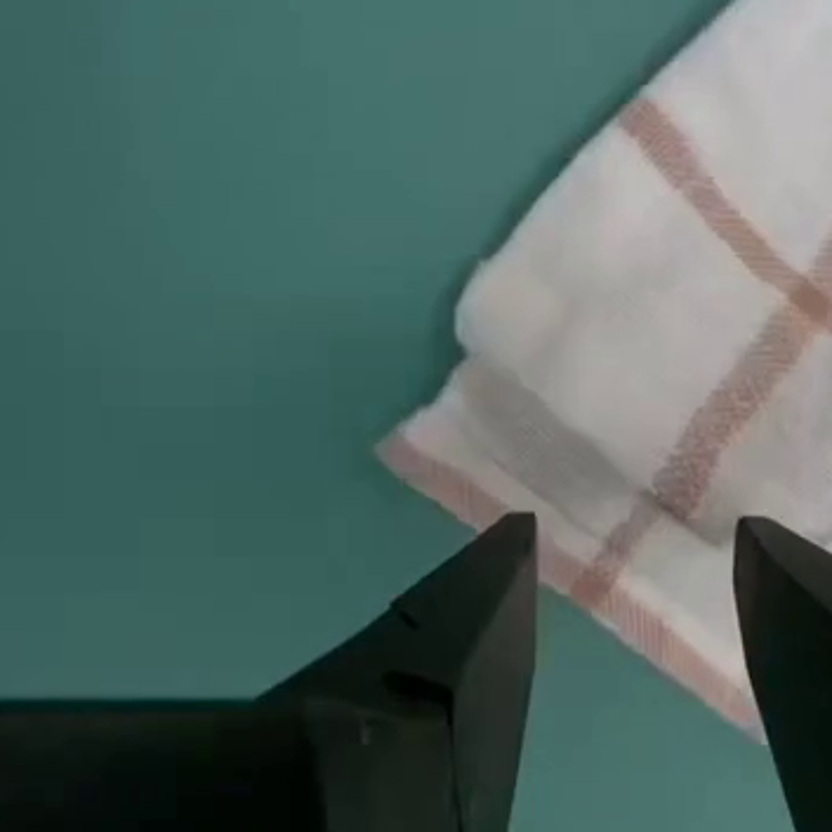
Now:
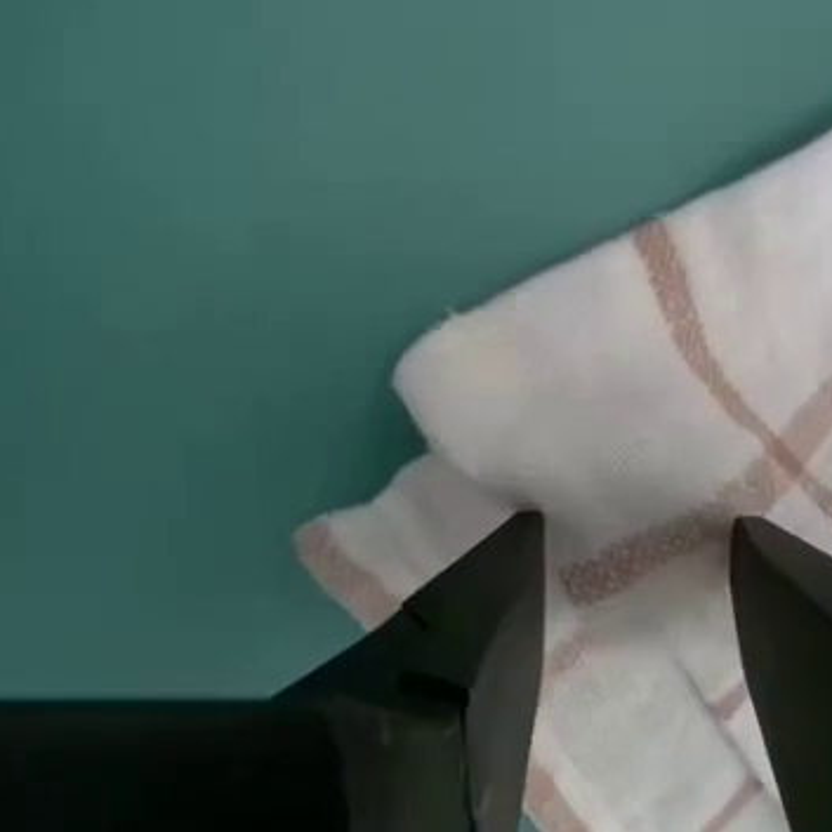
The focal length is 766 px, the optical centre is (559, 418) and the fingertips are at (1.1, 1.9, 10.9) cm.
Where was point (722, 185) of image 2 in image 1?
[694, 35]
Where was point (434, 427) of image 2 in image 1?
[479, 345]
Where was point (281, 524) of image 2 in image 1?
[362, 439]
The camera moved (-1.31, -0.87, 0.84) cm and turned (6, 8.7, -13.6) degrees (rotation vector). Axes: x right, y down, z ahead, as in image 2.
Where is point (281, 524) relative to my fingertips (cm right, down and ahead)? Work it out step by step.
Same point in image 1: (362, 439)
Lens distortion: small
Corrected for the turn = (362, 439) rotated by (-6, -8.7, 13.6) degrees = (222, 458)
Disparity in y = 458 - 524 = -66 px
Pixels from centre = 458 - 418 = 40 px
Depth = (focal length * move down - pixels from centre * move ahead) / disparity = (766 * (-0.87) - 40 * 0.84) / (-66) = (-666.42 - 33.6) / (-66) = -700.02 / (-66) = 10.6 cm
Right of the camera = (x - centre x) * depth / focal length = (281 - 559) * 10.6 / 766 = -3.8 cm
Down from the camera = (y - centre y) * depth / focal length = (524 - 418) * 10.6 / 766 = 1.5 cm
Offset = (right, down, depth) - fingertips = (-3.8, 1.5, 10.6) - (1.1, 1.9, 10.9) = (-4.9, -0.4, -0.3) cm
Between the fingers? maybe
